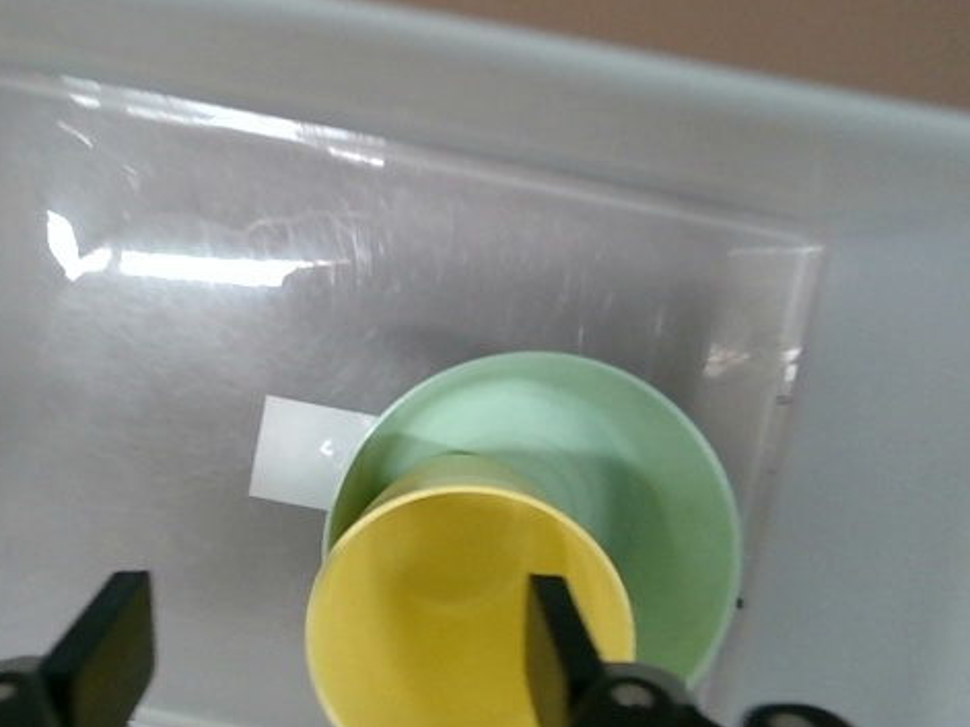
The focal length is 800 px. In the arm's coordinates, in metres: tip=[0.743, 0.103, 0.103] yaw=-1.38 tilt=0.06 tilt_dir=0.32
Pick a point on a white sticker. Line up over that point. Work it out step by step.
White sticker: pixel (309, 443)
Spot straight below the gripper: (349, 567)
Offset right in the picture ≈ -0.017 m
Offset up in the picture ≈ 0.023 m
Picture right, in the arm's axes = (cos(yaw), sin(yaw)) = (cos(-1.38), sin(-1.38)) = (0.190, -0.982)
Picture up, in the arm's axes = (-sin(yaw), cos(yaw)) = (0.982, 0.190)
Move = offset right × picture right + offset up × picture up = -0.017 × (0.190, -0.982) + 0.023 × (0.982, 0.190) = (0.019, 0.021) m
Goal = tip + move = (0.743, 0.103) + (0.019, 0.021) = (0.762, 0.124) m
Distance to move = √(0.019² + 0.021²) = 0.028 m
Lined up already (within 0.02 m)? 0.028 ≥ 0.02, so no
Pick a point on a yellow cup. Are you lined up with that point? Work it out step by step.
Yellow cup: pixel (419, 592)
Spot straight below the gripper: (349, 567)
Offset right in the picture ≈ 0.019 m
Offset up in the picture ≈ -0.026 m
Picture right, in the arm's axes = (cos(yaw), sin(yaw)) = (cos(-1.38), sin(-1.38)) = (0.190, -0.982)
Picture up, in the arm's axes = (-sin(yaw), cos(yaw)) = (0.982, 0.190)
Move = offset right × picture right + offset up × picture up = 0.019 × (0.190, -0.982) + (-0.026) × (0.982, 0.190) = (-0.022, -0.024) m
Goal = tip + move = (0.743, 0.103) + (-0.022, -0.024) = (0.721, 0.079) m
Distance to move = √((-0.022)² + (-0.024)²) = 0.033 m
Lined up (within 0.02 m)? 0.033 ≥ 0.02, so no
